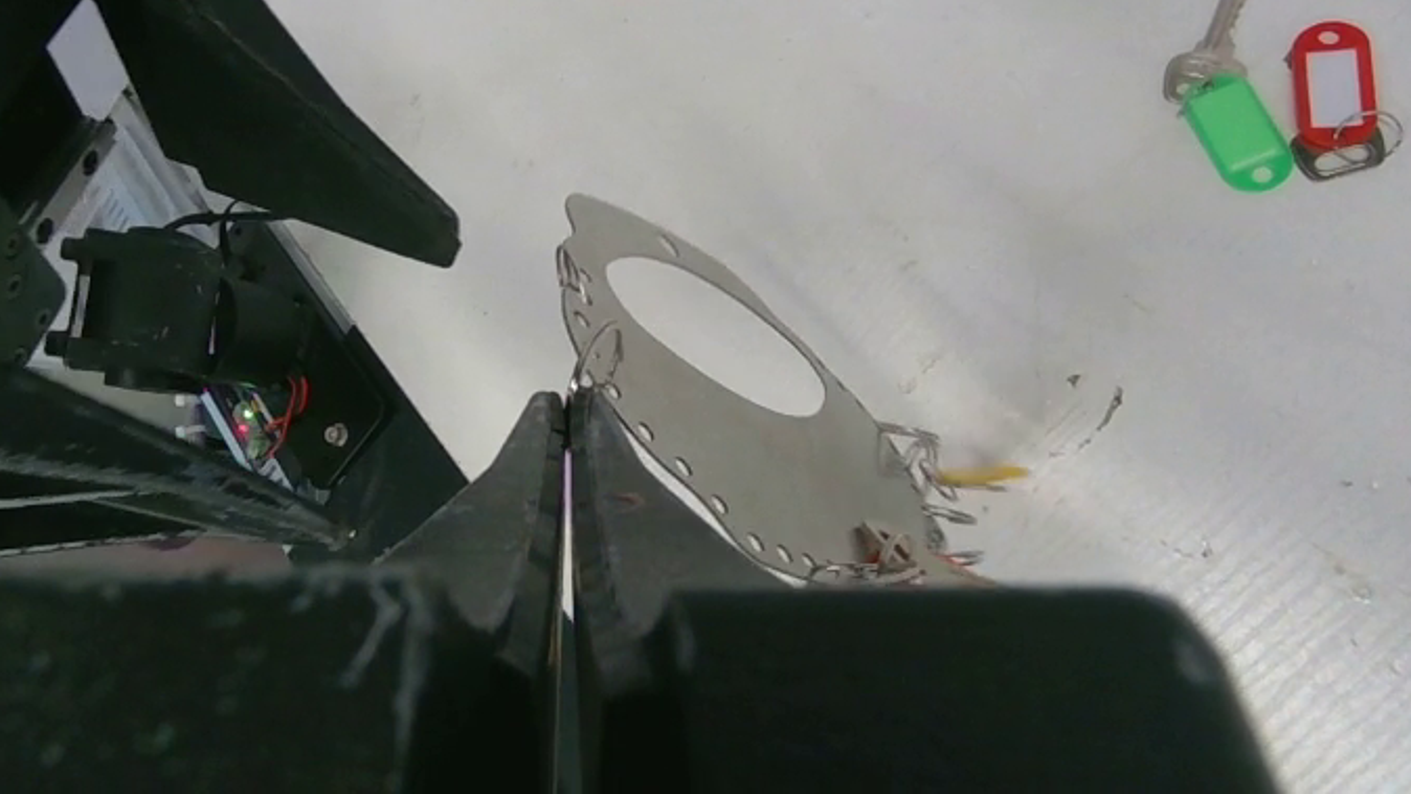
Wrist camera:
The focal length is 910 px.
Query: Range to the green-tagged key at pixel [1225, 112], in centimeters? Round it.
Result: Approx. 33 cm
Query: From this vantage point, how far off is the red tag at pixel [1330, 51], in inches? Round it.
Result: Approx. 13 in
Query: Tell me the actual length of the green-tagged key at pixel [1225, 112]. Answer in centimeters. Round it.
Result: Approx. 4 cm
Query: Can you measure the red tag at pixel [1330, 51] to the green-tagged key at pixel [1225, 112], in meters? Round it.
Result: Approx. 0.04 m
